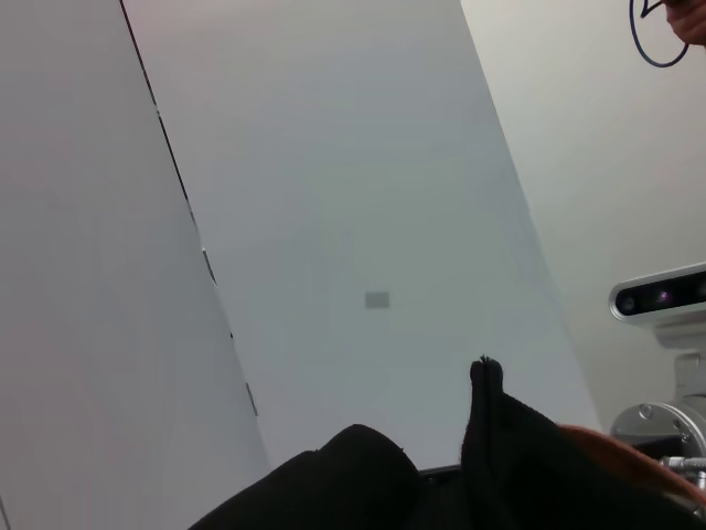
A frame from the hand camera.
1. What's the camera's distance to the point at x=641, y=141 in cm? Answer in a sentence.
The depth is 138.8 centimetres.
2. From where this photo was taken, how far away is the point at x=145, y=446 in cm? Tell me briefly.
Approximately 67.1 centimetres.
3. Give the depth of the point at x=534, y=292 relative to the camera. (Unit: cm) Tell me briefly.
Depth: 78.2 centimetres.
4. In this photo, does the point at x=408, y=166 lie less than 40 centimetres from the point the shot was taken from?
nope
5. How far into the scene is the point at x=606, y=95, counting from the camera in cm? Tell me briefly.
Maybe 139.4 centimetres.
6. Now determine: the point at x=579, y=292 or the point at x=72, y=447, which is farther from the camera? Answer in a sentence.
The point at x=579, y=292, it's more distant.
